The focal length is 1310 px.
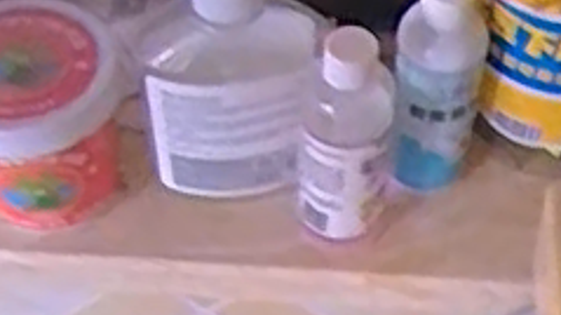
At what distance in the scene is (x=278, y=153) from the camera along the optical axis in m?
0.59

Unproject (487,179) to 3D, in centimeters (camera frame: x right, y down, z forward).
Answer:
(10.2, 1.1, 64.1)

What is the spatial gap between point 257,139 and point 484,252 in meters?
0.12

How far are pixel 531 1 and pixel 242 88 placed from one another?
129mm

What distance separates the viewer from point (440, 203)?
636 millimetres

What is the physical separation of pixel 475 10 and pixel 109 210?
0.652ft

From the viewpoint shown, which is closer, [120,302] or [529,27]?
[529,27]

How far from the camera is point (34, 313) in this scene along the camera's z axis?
67.1cm

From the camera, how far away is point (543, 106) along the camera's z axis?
588 mm

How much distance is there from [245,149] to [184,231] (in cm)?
6.7

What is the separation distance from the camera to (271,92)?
1.887 feet

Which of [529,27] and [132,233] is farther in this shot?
[132,233]

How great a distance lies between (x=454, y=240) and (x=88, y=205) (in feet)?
0.58

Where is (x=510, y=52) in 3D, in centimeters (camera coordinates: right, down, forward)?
(10.1, -4.6, 57.0)

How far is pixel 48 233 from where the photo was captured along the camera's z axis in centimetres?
60.7

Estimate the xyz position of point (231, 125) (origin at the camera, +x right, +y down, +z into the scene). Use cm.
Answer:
(-2.2, -1.4, 57.7)

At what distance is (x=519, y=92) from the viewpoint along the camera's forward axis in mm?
585

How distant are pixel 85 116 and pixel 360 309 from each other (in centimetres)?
15.7

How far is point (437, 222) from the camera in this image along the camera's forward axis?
0.64 m

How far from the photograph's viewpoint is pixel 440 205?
0.64m
